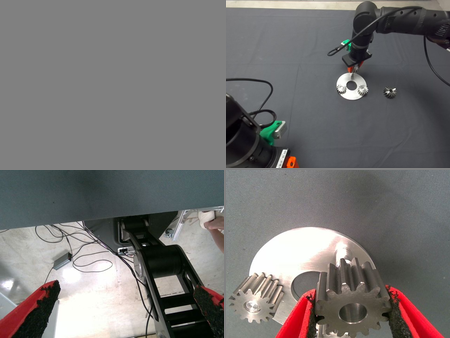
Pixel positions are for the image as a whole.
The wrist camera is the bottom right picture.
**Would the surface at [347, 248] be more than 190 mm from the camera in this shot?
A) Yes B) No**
B

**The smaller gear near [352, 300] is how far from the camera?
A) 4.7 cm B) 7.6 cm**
B

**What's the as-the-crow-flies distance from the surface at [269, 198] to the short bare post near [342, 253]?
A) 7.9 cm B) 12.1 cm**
A

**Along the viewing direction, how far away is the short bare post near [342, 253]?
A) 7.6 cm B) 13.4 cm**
B

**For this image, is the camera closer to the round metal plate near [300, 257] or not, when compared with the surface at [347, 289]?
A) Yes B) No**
B

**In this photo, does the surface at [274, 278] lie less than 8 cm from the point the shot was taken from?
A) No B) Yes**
A

